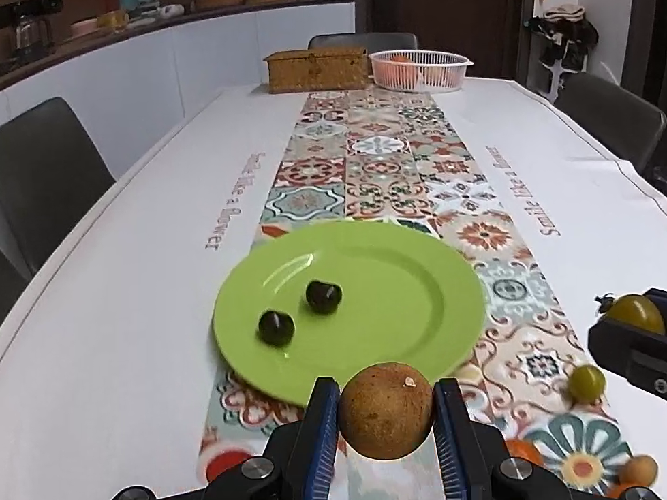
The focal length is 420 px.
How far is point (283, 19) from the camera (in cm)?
161.6
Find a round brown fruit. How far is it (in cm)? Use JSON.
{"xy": [384, 412], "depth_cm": 10.3}
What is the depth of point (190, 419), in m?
0.261
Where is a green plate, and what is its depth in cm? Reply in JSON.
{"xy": [411, 295], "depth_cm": 35.6}
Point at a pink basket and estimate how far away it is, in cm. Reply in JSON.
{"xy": [403, 68], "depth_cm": 89.9}
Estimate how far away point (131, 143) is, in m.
1.319
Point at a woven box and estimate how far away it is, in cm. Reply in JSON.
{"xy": [308, 68], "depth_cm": 93.2}
